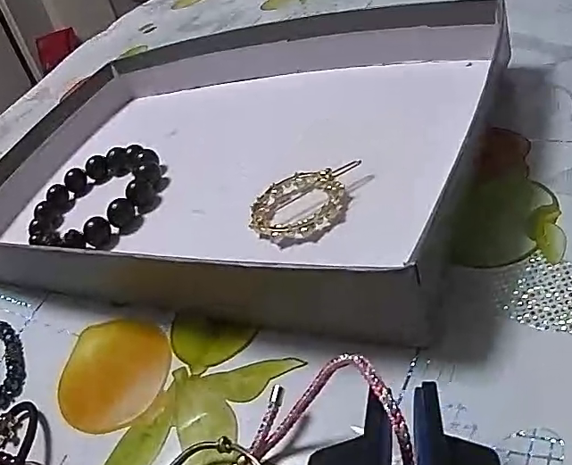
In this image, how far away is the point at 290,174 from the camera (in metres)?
0.255

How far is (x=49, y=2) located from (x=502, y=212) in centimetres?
259.0

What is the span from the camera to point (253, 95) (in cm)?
33.8

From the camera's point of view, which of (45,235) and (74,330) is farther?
(45,235)

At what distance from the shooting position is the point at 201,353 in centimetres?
19.4

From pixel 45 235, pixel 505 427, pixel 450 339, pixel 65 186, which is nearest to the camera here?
pixel 505 427

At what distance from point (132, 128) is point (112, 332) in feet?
0.625

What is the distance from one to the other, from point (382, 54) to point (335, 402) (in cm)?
21.6

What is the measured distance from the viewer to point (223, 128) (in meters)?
0.318

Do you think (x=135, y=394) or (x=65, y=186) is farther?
(x=65, y=186)

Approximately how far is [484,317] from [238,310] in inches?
3.21

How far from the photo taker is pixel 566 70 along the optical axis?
257mm

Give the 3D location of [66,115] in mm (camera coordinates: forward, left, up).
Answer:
(377, 164, 86)

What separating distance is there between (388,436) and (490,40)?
23.9 cm

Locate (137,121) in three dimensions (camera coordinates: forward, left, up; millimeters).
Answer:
(376, 107, 78)

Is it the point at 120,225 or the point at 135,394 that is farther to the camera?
the point at 120,225

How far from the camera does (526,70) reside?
269 millimetres

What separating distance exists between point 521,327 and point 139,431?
5.17 inches

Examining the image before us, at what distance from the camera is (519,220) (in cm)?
18.8

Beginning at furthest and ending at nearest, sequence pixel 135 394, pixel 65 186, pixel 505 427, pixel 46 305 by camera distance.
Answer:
1. pixel 65 186
2. pixel 46 305
3. pixel 135 394
4. pixel 505 427

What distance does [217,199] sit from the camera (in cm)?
26.2

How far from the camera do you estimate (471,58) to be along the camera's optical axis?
0.279m

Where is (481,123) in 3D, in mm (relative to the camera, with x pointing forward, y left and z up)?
(194, -72, 42)
